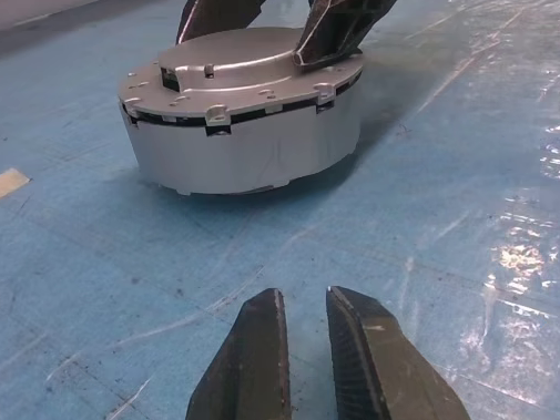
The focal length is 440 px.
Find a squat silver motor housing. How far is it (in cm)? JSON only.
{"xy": [225, 118], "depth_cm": 13.4}
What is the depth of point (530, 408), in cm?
9.4
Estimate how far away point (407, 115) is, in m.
0.21
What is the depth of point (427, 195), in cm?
16.0
